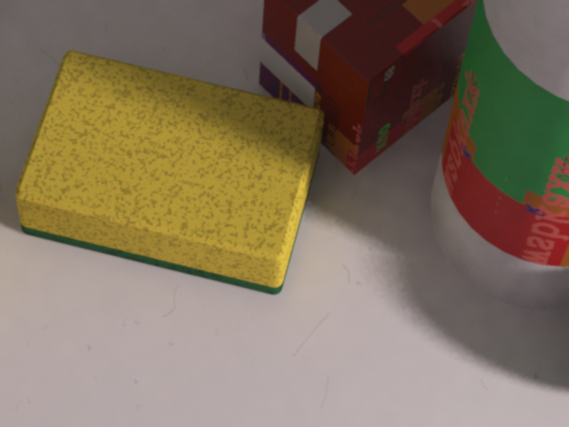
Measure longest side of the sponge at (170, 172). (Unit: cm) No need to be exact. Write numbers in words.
Eleven centimetres
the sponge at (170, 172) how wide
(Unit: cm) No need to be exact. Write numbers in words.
Eight centimetres
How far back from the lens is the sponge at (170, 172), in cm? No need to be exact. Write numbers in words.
Seventy-three centimetres
